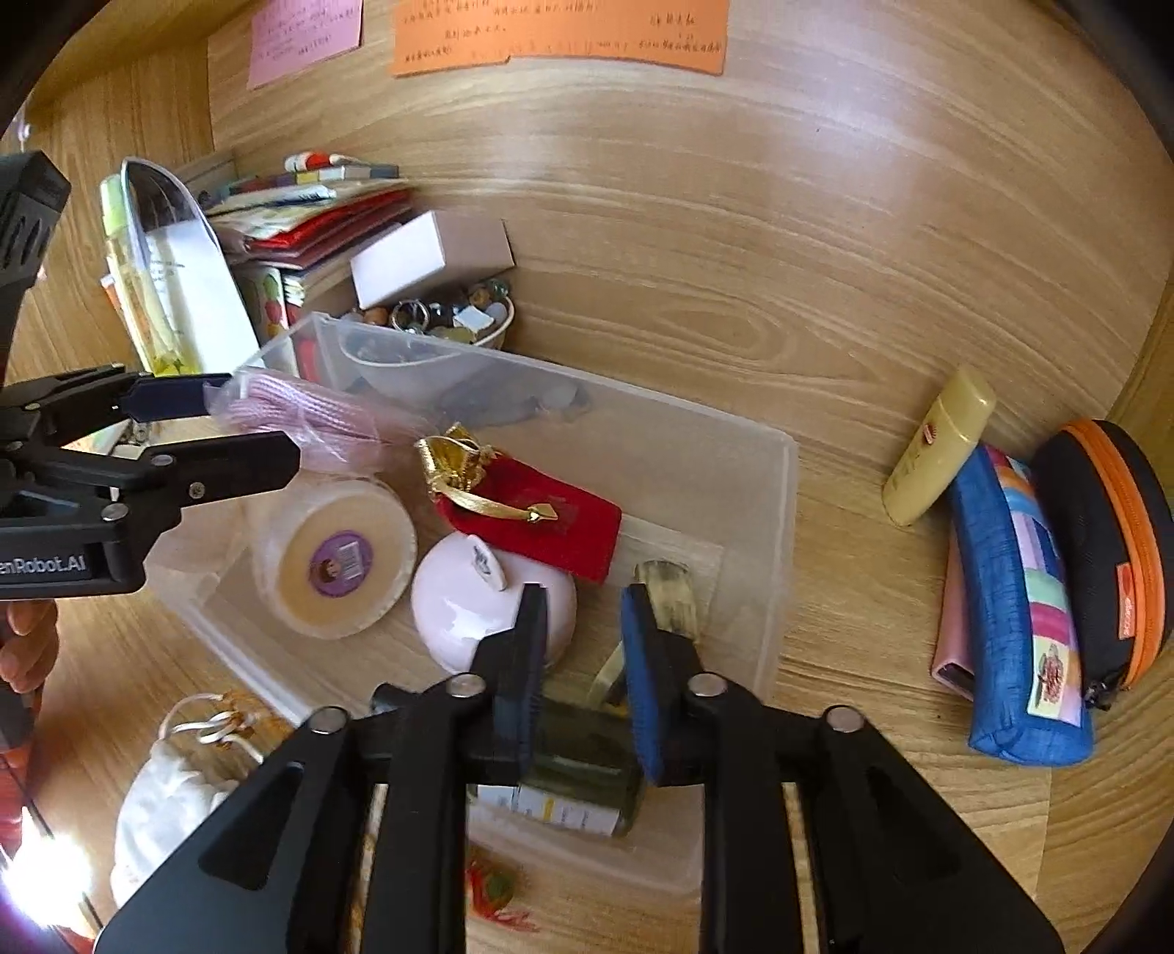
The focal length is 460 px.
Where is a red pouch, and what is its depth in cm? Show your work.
Location: (467, 481)
Edges: (422, 458), (612, 556)
Apparent size = sqrt((612 - 422)**2 + (556 - 458)**2) = 214 px
Actual size ~ 8.0 cm
Distance = focal length * actual size / apparent size = 460 * 8.0 / 214 = 17.2 cm
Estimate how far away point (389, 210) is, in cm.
23.2
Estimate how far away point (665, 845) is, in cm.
12.7
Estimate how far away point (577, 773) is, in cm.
11.5
